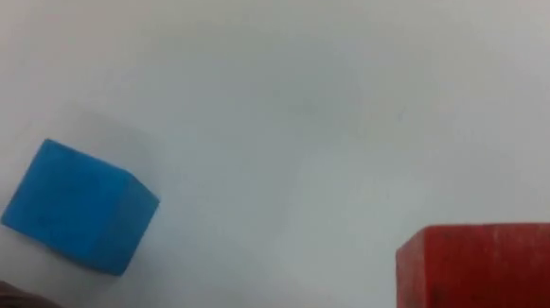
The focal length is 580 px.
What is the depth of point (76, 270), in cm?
32.3
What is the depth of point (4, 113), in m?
0.348
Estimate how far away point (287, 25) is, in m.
0.354
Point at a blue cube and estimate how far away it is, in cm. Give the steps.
Position in the image: (77, 203)
Edge pixels: (25, 177), (141, 237)
Apparent size = sqrt((141 - 25)^2 + (237 - 177)^2) = 131 px
True size ≈ 6.6 cm
Distance from the camera = focal length * true size / apparent size = 580 * 6.6 / 131 = 29.2 cm
